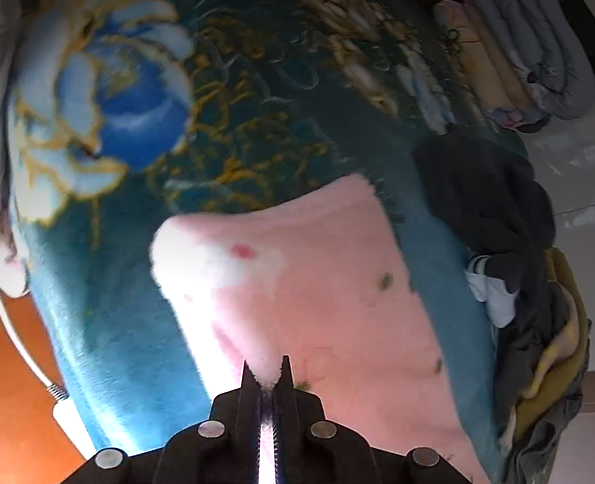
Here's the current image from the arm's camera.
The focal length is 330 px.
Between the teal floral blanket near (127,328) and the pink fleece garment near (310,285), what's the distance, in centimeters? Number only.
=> 9.5
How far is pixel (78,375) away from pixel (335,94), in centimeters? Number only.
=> 32.0
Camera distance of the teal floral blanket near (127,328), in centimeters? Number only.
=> 13.8
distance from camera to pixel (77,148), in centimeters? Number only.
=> 13.8
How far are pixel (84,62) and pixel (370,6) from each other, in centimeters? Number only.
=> 54.0
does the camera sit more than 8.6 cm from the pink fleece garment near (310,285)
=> yes
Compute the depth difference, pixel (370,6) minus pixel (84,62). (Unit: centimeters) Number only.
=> 34.0
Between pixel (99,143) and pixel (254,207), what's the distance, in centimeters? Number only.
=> 9.9
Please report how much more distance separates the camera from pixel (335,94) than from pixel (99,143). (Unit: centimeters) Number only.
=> 16.6
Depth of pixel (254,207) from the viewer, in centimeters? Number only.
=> 20.0
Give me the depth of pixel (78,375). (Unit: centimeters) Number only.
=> 12.9
